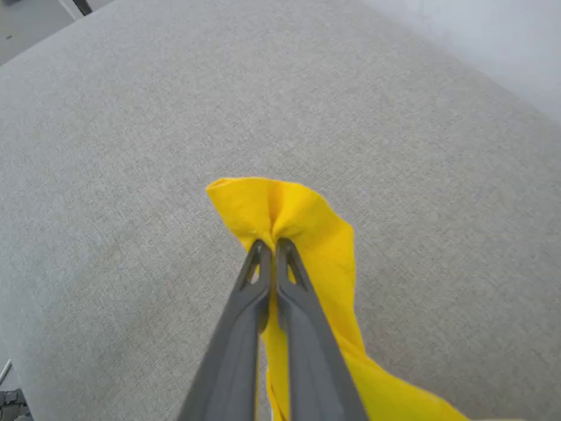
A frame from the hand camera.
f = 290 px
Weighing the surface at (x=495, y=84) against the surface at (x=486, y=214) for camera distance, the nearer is the surface at (x=486, y=214).
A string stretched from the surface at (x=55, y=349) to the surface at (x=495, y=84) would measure 430 mm.
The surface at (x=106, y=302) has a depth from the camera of 195 mm.
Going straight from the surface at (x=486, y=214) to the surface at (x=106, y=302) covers 271 mm.
